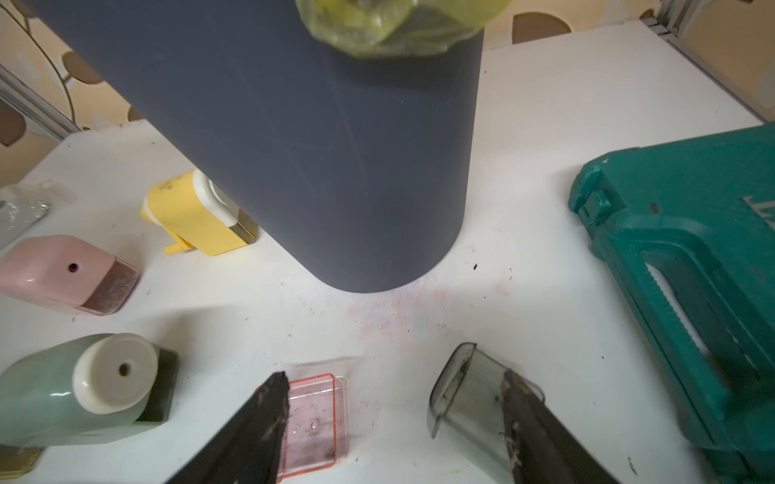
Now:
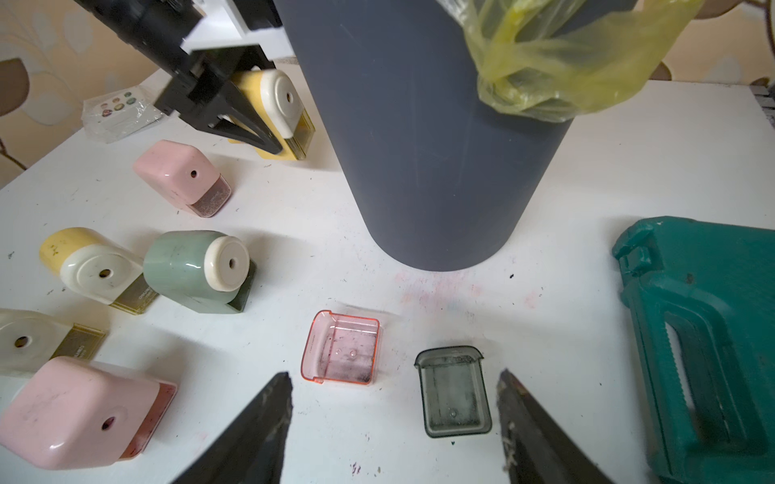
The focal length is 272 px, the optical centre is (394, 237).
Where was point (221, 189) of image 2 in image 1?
[123, 275]
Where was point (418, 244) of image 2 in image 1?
[356, 265]
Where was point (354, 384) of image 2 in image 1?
[322, 468]
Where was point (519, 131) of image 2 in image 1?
[407, 85]
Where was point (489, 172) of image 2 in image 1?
[393, 152]
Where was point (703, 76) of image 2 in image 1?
[596, 21]
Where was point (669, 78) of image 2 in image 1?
[568, 30]
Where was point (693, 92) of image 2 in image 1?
[593, 37]
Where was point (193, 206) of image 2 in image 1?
[84, 306]
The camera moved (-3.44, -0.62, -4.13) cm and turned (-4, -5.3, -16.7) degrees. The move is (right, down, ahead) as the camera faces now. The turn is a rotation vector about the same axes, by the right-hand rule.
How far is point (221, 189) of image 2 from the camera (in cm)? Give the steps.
In image 1: (123, 275)
Lens distortion: small
With the camera's turn undone = (123, 275) rotated by (4, 5.3, 16.7) degrees = (171, 184)
Disparity in x = 171 - 221 = -50 px
Pixels from centre = 171 - 394 = -223 px
Depth = (focal length · move right - pixels from centre · move ahead) / disparity = (272 · (-3.44) - (-223) · (-4.13)) / (-50) = (-935.68 - 920.99) / (-50) = -1856.67 / (-50) = 37.1 cm
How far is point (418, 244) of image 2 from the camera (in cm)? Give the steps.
In image 1: (356, 265)
Lens distortion: small
With the camera's turn undone = (356, 265) rotated by (4, 5.3, 16.7) degrees = (378, 238)
Disparity in x = 378 - 418 = -40 px
Pixels from centre = 378 - 394 = -16 px
Depth = (focal length · move right - pixels from centre · move ahead) / disparity = (272 · (-3.44) - (-16) · (-4.13)) / (-40) = (-935.68 - 66.08) / (-40) = -1001.76 / (-40) = 25.0 cm
